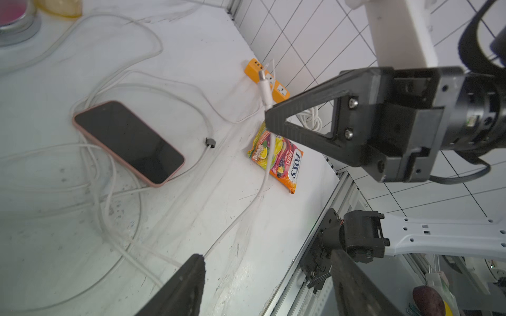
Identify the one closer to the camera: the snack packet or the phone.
the phone
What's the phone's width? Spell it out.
sixty-seven millimetres
